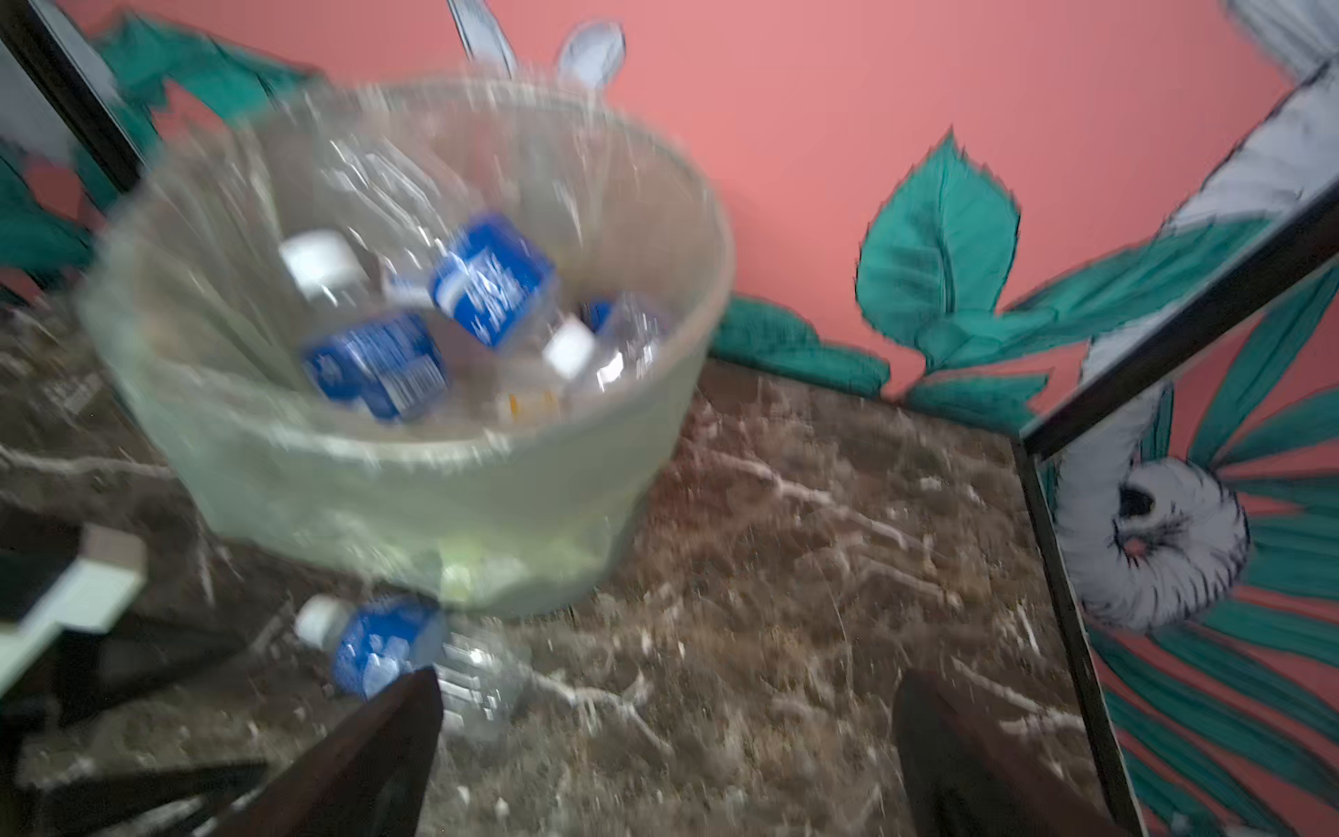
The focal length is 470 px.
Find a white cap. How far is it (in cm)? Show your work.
Location: (318, 257)
Edges: (293, 277), (351, 248)
Span in the image = sqrt((351 - 293)^2 + (277 - 248)^2) = 65 px
True span ≈ 3.6 cm
Distance from the camera = focal length * true span / span in the image = 470 * 3.6 / 65 = 26.0 cm
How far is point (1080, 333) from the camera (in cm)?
50.8
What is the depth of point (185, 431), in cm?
15.9
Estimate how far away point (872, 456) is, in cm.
53.9
